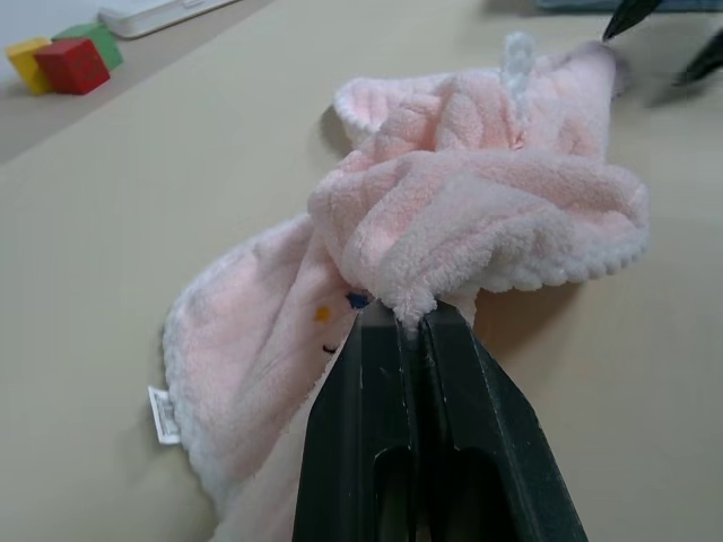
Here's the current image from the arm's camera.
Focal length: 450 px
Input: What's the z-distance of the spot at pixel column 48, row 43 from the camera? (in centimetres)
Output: 43.4 centimetres from the camera.
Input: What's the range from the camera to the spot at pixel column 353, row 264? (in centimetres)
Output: Around 11.1 centimetres.
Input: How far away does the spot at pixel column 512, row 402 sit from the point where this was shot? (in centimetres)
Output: That's 6.5 centimetres.
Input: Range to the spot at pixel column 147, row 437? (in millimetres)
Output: 155 millimetres.
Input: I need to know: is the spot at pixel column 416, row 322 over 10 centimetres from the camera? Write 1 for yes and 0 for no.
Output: 0
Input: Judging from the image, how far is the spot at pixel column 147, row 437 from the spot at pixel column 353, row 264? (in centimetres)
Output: It's about 10.4 centimetres.
